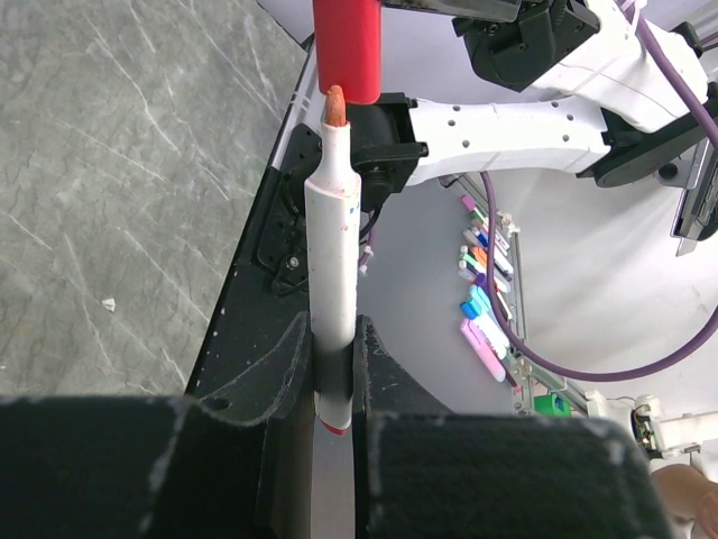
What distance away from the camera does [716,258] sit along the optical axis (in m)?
1.042

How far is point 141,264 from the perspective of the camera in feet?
1.072

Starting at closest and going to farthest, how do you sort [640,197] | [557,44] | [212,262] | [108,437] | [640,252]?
[108,437] < [557,44] < [212,262] < [640,197] < [640,252]

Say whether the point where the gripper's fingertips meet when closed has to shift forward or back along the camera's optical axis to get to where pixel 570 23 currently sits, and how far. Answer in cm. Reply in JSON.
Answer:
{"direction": "forward", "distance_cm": 9.1}

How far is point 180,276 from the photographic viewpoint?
13.63 inches

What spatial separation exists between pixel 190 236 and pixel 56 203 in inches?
3.79

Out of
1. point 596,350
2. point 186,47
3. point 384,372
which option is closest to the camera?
point 384,372

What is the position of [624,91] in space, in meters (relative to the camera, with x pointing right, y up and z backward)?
(0.199, 0.135, -0.324)

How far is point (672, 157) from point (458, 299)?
0.328 m

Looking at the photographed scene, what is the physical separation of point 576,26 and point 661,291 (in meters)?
1.138

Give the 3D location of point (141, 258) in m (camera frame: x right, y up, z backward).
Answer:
(-0.162, 0.010, -0.328)

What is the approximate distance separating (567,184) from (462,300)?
0.421 meters

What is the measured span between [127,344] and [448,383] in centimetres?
39.4

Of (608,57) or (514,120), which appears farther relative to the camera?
(514,120)

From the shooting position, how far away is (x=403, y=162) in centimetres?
35.9

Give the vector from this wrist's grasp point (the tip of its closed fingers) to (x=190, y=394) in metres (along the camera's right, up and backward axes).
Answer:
(-0.117, -0.072, -0.172)

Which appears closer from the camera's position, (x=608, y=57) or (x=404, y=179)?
(x=608, y=57)

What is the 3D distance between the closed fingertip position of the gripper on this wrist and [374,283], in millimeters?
371

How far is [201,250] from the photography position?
367 millimetres

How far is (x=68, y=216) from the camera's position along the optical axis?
0.300m

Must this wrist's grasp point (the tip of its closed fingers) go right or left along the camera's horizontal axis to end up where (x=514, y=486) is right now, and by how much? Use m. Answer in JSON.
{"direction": "right", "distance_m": 0.017}

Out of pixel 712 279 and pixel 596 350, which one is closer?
pixel 712 279

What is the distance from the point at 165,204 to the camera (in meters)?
0.356

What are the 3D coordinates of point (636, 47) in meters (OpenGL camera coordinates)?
(0.187, 0.150, -0.291)

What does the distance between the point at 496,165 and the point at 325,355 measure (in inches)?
13.29

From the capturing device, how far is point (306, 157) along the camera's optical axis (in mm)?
490

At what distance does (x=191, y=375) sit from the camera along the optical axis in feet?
1.081
